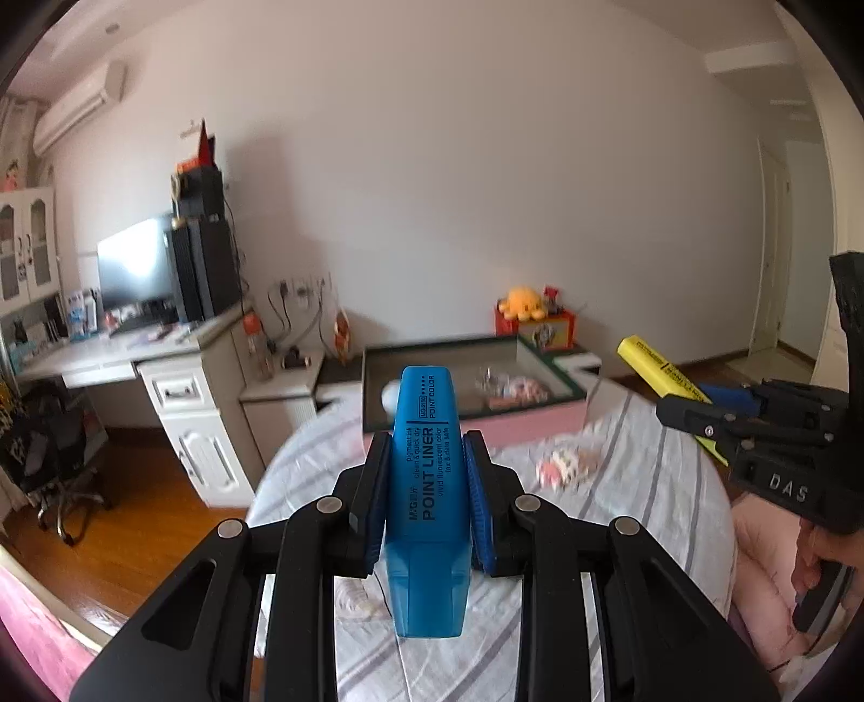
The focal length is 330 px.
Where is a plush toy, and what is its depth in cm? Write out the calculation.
Position in the image: (523, 305)
Endpoints: (498, 304), (542, 304)
Apparent span = 542 - 498 = 44 px
Physical span ≈ 18.8 cm
Depth = focal length * physical span / apparent span = 330 * 18.8 / 44 = 141.0 cm
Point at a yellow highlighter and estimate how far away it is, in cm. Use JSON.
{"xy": [664, 378], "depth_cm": 15.0}
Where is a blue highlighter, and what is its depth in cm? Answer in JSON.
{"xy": [427, 544], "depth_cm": 7.8}
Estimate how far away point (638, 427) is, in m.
0.376
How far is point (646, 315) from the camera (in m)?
1.653
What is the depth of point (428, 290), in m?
1.429
